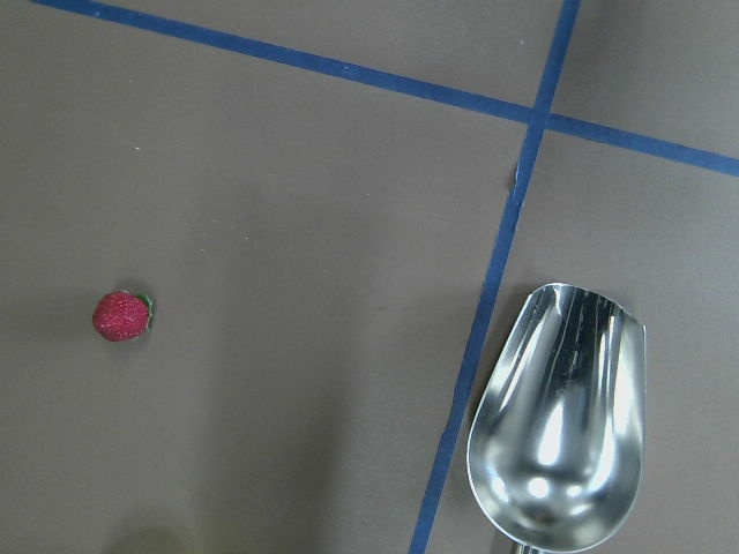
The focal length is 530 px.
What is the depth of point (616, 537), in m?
0.34
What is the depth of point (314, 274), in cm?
34.1
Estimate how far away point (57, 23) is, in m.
0.34
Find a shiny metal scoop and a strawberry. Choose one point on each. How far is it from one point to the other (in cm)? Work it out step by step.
Shiny metal scoop: at (555, 447), depth ≈ 31.6 cm
Strawberry: at (124, 314), depth ≈ 32.6 cm
Offset across the image ≈ 27.2 cm
Depth offset = 32.6 − 31.6 = 1.0 cm
Distance = √(offset across the image² + depth offset²) = √(27.2² + 1.0²) = 27.2 cm
